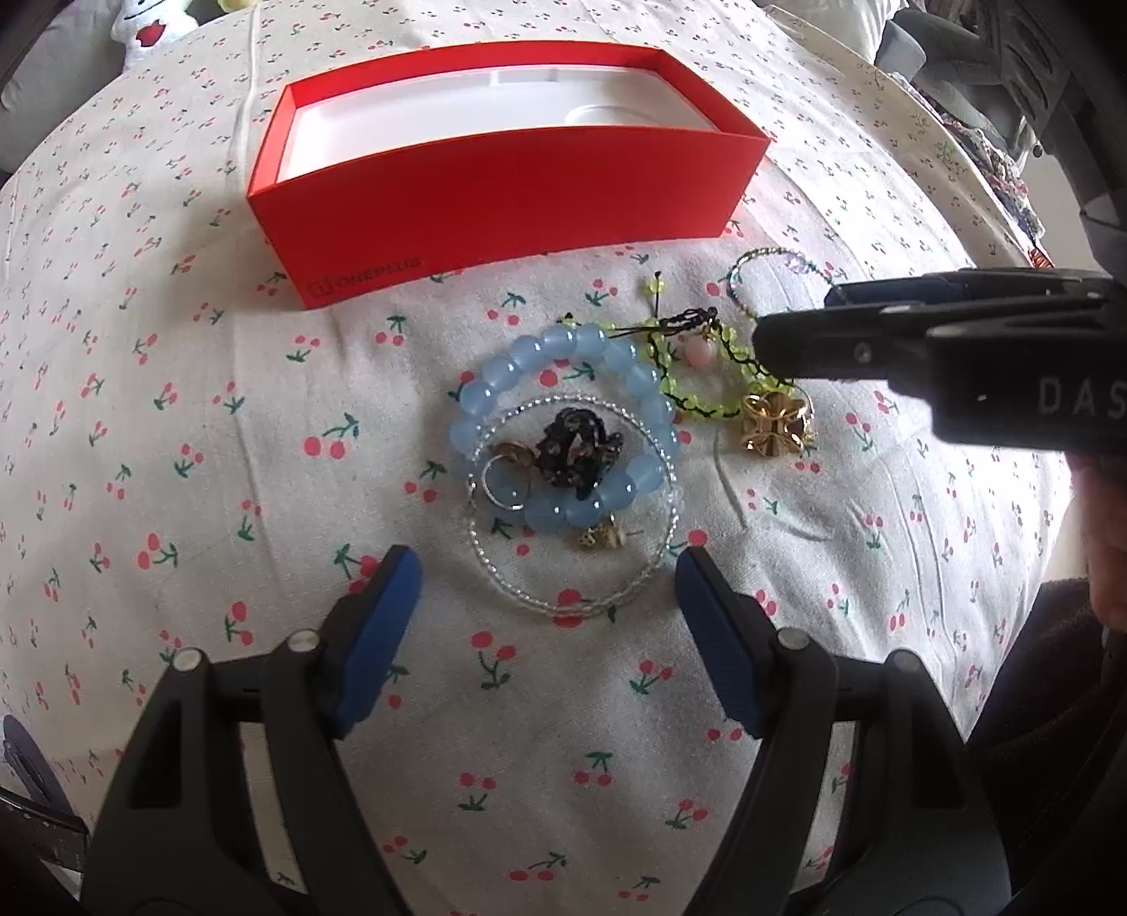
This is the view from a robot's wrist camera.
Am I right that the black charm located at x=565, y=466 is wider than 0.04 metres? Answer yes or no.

no

